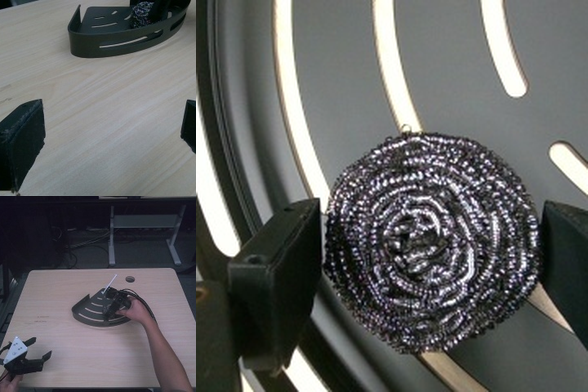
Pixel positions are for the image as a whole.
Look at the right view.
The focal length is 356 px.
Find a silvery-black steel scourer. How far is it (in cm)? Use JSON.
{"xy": [430, 241], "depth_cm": 7.9}
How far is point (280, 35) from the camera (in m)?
0.140
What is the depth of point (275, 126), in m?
0.138
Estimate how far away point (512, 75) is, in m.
0.128
